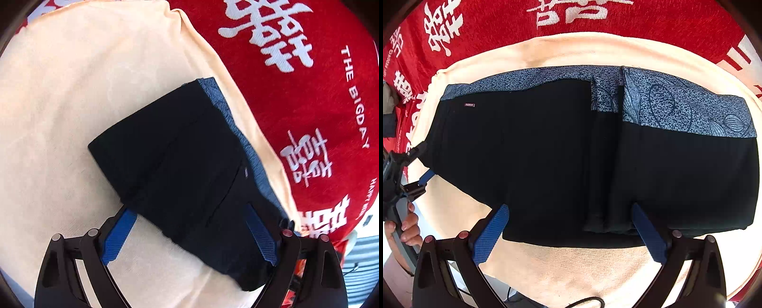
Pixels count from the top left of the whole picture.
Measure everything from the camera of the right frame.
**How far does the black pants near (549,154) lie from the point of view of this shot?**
The black pants near (549,154) is at a depth of 0.149 metres.

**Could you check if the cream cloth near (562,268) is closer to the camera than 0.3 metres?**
Yes.

